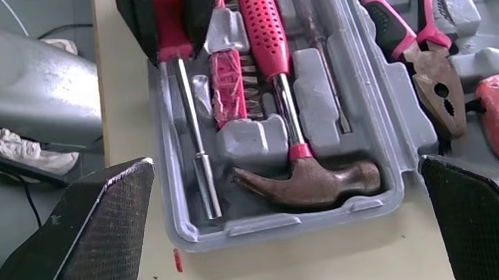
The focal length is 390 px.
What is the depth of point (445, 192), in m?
0.09
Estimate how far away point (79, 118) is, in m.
0.38
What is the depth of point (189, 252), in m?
0.20
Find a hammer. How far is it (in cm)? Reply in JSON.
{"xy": [314, 186], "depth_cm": 19.7}
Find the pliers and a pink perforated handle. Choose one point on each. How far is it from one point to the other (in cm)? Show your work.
Pliers: at (423, 51), depth ≈ 23.6 cm
Pink perforated handle: at (267, 36), depth ≈ 23.1 cm
Difference in the image plane ≈ 9.5 cm
Depth difference = 23.6 - 23.1 = 0.5 cm
Total distance = sqrt(difference in the image plane^2 + depth difference^2) = sqrt(9.5^2 + 0.5^2) = 9.5 cm
